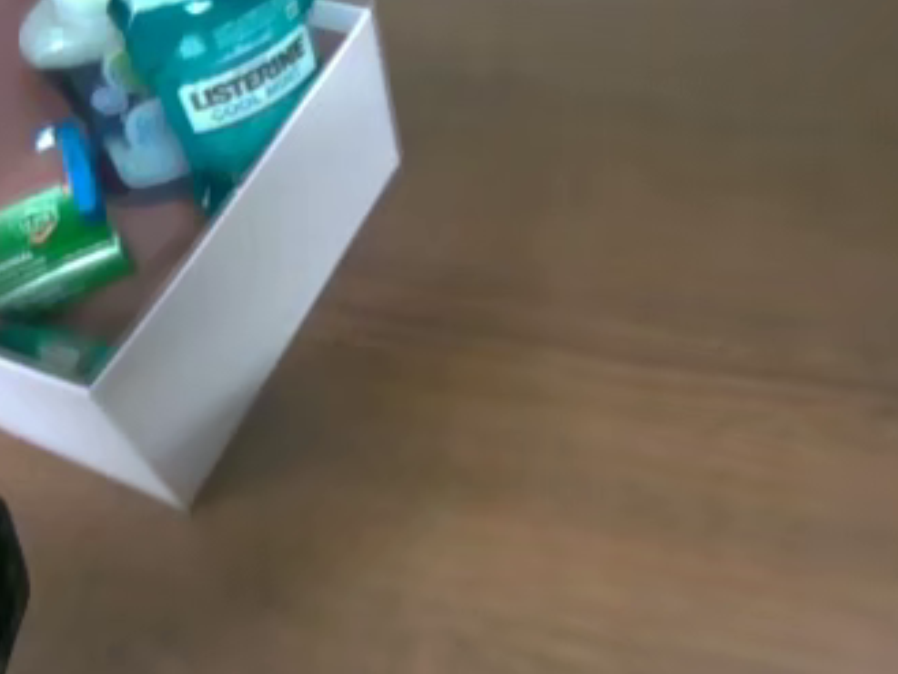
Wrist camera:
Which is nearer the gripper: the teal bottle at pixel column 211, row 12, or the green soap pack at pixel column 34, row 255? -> the teal bottle
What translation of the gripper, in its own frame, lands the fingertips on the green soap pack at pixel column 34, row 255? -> left 18.1 cm, down 10.0 cm, forward 26.8 cm
